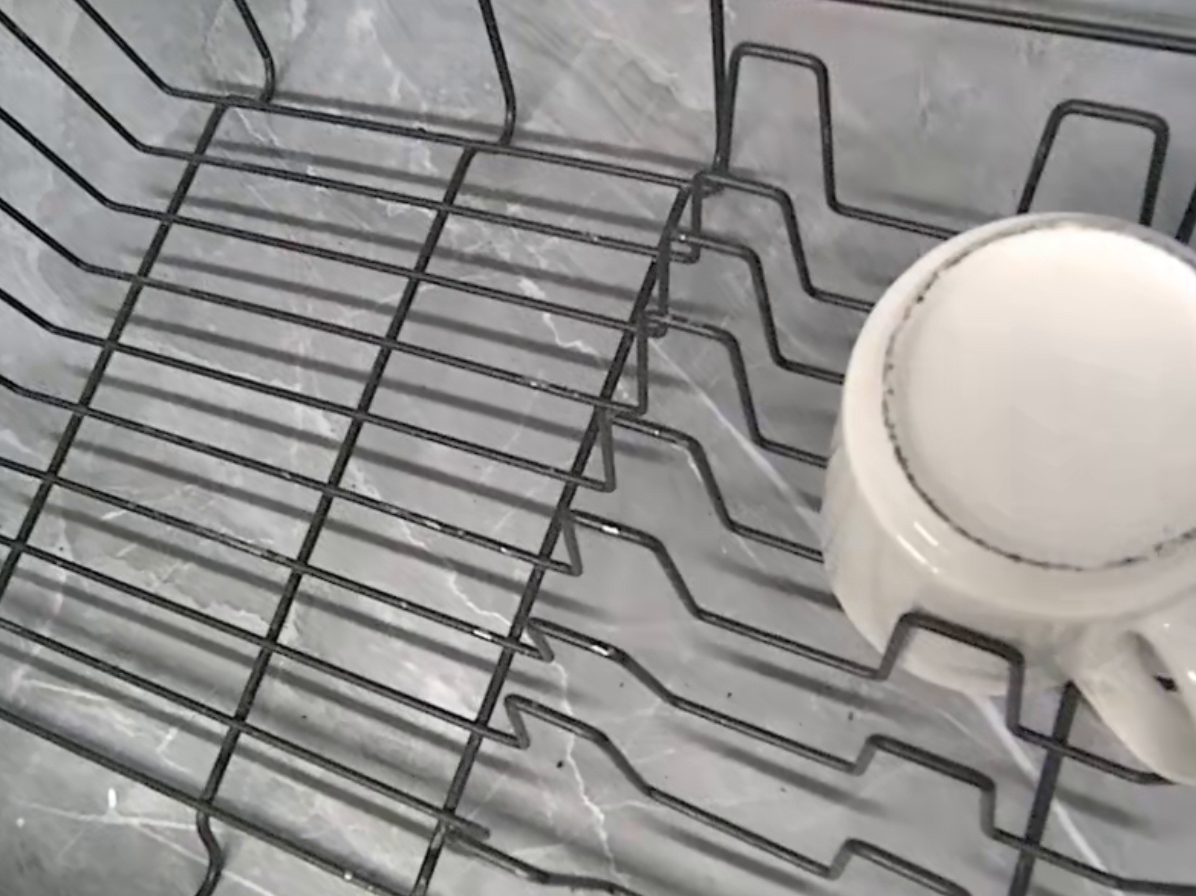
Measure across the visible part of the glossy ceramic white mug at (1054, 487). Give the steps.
True size ≈ 8.6 cm
Edges: (1041, 668), (1074, 215)
Apparent size = sqrt((1074 - 1041)^2 + (668 - 215)^2) = 454 px
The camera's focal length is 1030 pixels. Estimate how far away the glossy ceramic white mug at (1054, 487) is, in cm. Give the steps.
Distance = focal length * true size / apparent size = 1030 * 8.6 / 454 = 19.5 cm
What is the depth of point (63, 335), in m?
0.402
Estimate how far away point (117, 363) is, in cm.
39.9
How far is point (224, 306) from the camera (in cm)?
39.3
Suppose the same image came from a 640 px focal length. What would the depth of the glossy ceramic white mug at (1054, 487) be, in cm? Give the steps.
Distance = focal length * true size / apparent size = 640 * 8.6 / 454 = 12.1 cm
